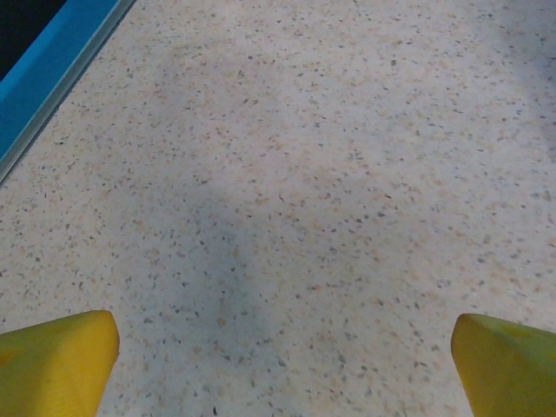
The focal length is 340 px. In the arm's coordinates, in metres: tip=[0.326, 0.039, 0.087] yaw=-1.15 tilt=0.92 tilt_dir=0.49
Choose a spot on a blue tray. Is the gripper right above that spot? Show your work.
Blue tray: at (36, 86)
Going straight down, the gripper lands at: (297, 347)
Error right in the picture ≈ -0.193 m
Error up in the picture ≈ 0.178 m
Picture right, in the arm's axes = (cos(yaw), sin(yaw)) = (cos(-1.15), sin(-1.15)) = (0.408, -0.913)
Picture up, in the arm's axes = (-sin(yaw), cos(yaw)) = (0.913, 0.408)
Move = error right × picture right + error up × picture up = -0.193 × (0.408, -0.913) + 0.178 × (0.913, 0.408) = (0.084, 0.249) m
New position = tip + move = (0.326, 0.039) + (0.084, 0.249) = (0.410, 0.288) m
Length of the move = √(0.084² + 0.249²) = 0.263 m
Lined up (within 0.02 m)? 0.263 ≥ 0.02, so no
